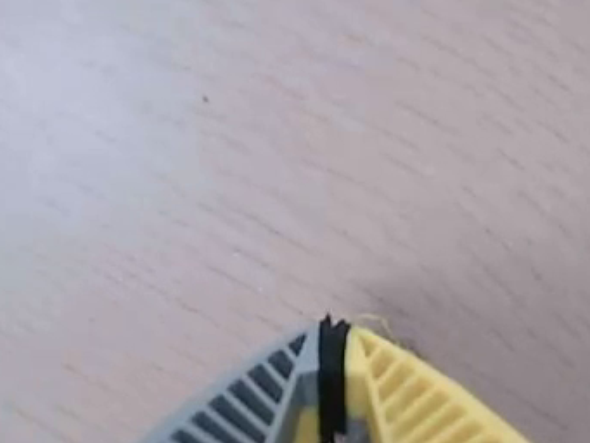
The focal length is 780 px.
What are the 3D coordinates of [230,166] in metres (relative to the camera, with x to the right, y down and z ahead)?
(-0.010, -0.009, 0.128)

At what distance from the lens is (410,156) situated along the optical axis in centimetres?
12.3

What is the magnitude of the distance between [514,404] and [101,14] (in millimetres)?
92

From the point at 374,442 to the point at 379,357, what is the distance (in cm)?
1.5

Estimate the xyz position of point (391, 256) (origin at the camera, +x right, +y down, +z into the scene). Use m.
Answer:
(0.016, 0.006, 0.128)

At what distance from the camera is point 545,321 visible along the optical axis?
0.127 m

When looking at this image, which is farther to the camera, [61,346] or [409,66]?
[61,346]

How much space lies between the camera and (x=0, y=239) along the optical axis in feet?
0.451

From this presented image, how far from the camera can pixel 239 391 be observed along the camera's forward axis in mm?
109

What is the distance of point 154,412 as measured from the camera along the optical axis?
5.56 inches

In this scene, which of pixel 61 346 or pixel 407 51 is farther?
pixel 61 346

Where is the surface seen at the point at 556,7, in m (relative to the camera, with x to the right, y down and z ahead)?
(0.039, -0.032, 0.114)

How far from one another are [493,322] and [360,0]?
56 millimetres

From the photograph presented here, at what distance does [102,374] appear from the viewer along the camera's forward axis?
141 mm

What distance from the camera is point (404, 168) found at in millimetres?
124

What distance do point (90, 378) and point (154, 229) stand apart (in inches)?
1.18

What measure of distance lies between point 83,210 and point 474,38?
0.069 meters

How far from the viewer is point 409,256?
127 millimetres

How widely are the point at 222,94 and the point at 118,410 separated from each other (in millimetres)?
59

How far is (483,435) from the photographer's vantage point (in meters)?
0.095
